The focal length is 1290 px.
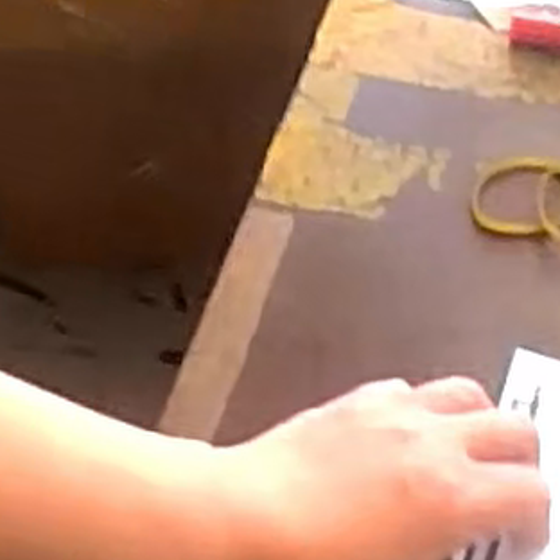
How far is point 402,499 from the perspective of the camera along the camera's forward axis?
43.0cm

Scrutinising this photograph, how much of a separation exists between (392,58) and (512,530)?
0.273m

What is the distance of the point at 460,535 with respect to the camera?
0.438 m

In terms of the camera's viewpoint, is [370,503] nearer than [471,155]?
Yes

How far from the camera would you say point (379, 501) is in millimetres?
427

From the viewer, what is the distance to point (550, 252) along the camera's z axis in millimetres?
572

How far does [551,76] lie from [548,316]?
137 millimetres

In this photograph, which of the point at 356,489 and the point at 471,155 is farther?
the point at 471,155

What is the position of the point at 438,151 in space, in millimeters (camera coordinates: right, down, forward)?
(75, -61, 606)

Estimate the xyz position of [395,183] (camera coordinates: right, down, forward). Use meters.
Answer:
(0.054, -0.045, 0.604)

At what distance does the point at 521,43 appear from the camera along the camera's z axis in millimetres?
645

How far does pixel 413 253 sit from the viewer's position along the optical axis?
592mm

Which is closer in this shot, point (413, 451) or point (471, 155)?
point (413, 451)

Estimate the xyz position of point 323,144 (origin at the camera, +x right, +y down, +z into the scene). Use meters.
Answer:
(0.021, -0.064, 0.612)

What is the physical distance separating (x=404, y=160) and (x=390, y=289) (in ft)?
0.207

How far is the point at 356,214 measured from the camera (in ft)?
1.977

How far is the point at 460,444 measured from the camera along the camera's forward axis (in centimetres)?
45.1

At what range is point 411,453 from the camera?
44.0 centimetres

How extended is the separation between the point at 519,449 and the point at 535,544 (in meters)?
0.039

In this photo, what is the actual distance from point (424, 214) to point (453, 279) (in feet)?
0.113

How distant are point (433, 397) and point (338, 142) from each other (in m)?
0.179
